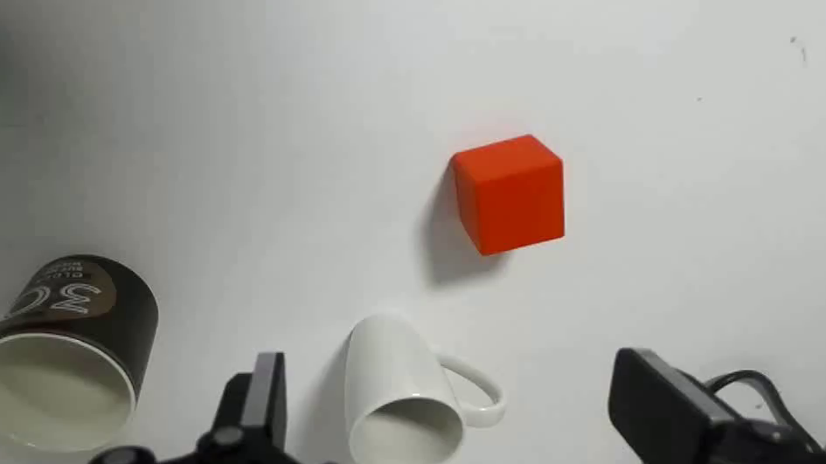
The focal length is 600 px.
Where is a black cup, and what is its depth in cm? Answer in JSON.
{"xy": [53, 371], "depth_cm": 39.8}
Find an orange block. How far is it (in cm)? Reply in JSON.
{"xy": [508, 170], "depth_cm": 32.7}
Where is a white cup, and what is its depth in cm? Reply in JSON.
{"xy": [407, 415], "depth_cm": 40.7}
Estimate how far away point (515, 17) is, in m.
0.33
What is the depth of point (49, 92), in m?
0.34
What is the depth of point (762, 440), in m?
0.11
